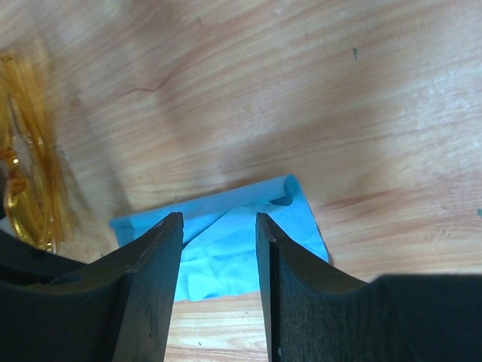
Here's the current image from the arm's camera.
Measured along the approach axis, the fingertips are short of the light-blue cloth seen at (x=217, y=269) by 0.005 meters.
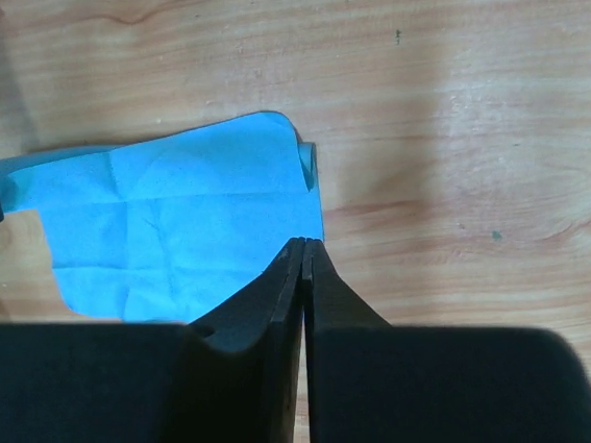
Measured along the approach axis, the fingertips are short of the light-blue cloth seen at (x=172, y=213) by 0.034 meters.
